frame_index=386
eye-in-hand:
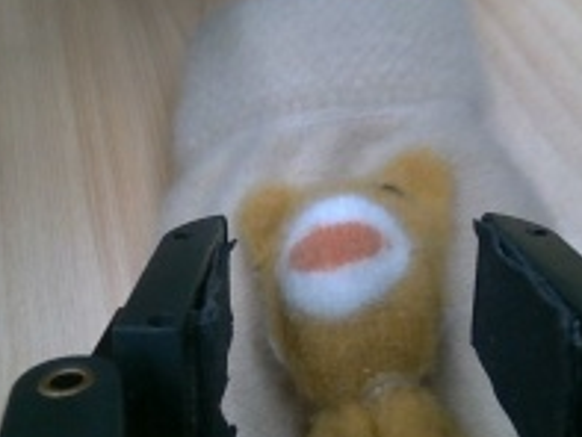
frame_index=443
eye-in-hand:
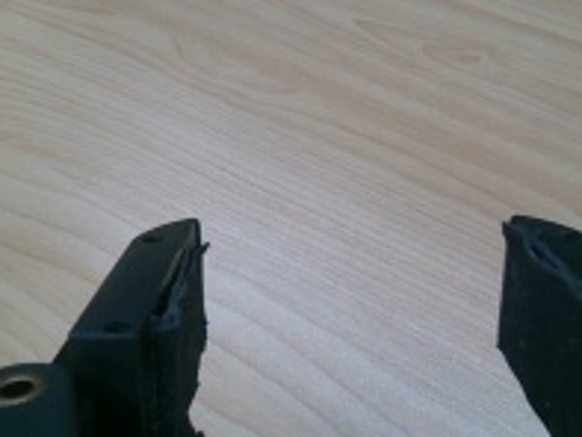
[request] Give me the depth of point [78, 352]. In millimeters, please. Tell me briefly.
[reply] I'd estimate 70 millimeters.
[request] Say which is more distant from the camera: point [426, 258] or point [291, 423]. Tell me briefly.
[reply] Point [426, 258], it's more distant.
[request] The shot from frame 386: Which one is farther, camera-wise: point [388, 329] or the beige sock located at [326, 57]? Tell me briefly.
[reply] The beige sock located at [326, 57] is deeper.
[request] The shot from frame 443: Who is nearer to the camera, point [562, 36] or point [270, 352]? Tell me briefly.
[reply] Should be point [270, 352].
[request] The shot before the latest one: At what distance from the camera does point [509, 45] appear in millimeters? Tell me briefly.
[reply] I'd estimate 192 millimeters.
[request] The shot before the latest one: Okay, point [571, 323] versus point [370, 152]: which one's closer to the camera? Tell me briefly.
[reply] The nearer one is point [571, 323].
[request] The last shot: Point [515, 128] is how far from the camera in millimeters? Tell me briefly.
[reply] That's 274 millimeters.
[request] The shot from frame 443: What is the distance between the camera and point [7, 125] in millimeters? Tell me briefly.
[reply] That's 291 millimeters.
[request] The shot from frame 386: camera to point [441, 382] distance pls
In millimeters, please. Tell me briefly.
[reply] Roughly 94 millimeters from the viewpoint.
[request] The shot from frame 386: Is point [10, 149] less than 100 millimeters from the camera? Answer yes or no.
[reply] No
